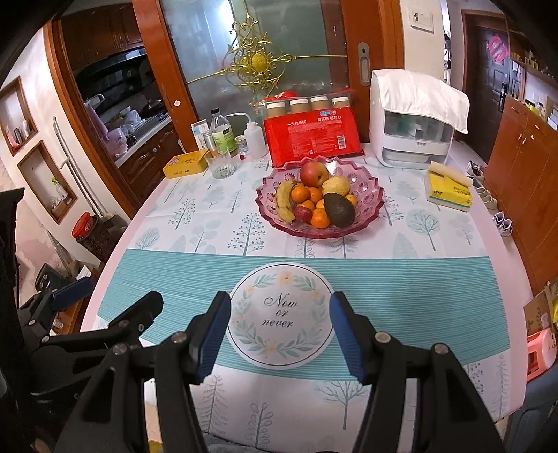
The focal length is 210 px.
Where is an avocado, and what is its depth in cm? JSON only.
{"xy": [340, 209], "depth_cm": 39.4}
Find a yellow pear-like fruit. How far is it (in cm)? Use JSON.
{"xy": [338, 184], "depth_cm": 44.0}
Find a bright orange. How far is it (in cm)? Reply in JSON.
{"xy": [320, 221], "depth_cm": 43.6}
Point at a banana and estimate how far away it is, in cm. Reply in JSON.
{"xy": [283, 191], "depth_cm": 46.5}
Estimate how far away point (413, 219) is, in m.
0.437
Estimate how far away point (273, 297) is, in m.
0.381
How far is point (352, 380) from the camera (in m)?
0.265
